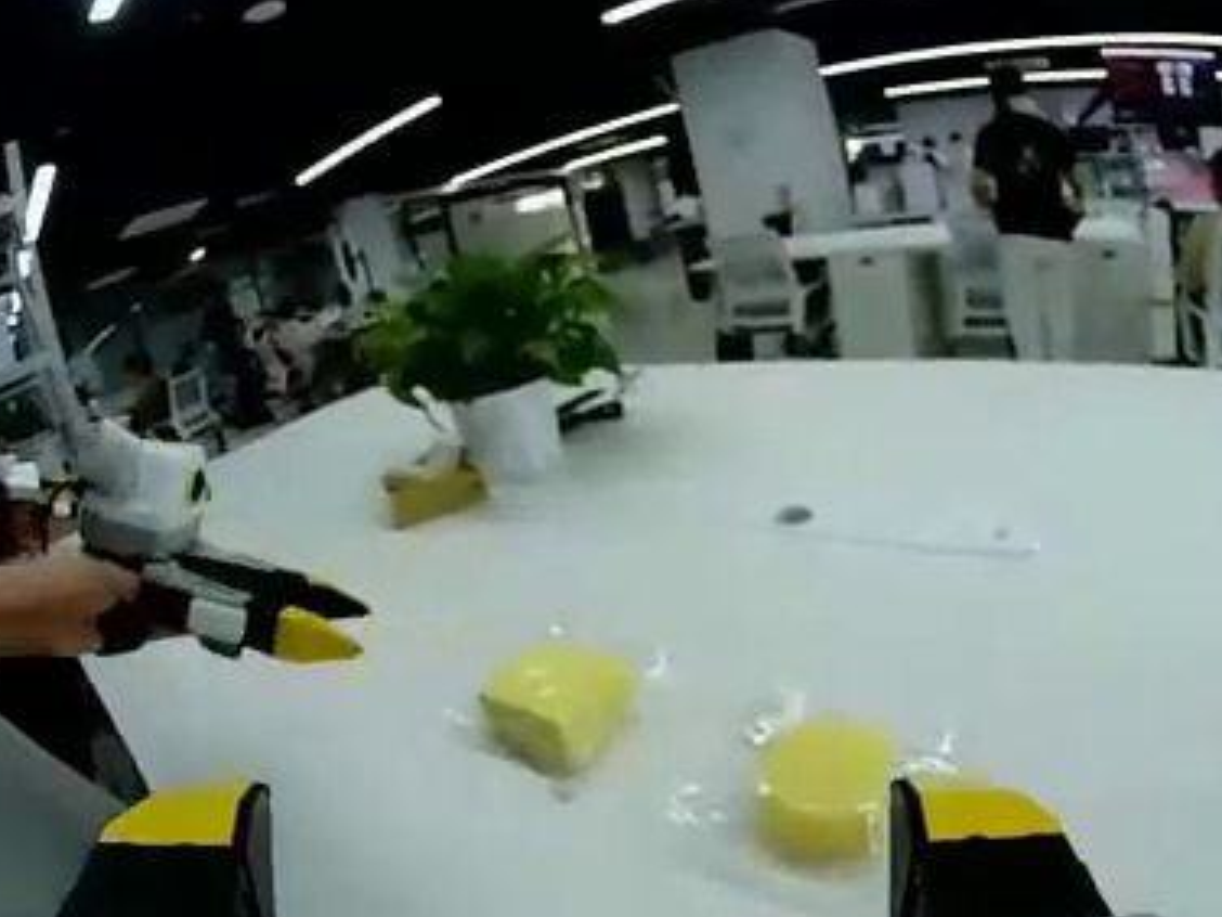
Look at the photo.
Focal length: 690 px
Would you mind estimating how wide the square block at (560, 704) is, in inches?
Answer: Looks like 3.7 in.
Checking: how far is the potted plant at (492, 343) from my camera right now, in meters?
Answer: Roughly 0.873 m.
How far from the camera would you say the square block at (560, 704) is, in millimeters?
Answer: Roughly 421 mm.
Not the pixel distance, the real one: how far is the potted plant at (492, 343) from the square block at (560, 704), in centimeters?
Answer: Somewhere around 56.5 cm.
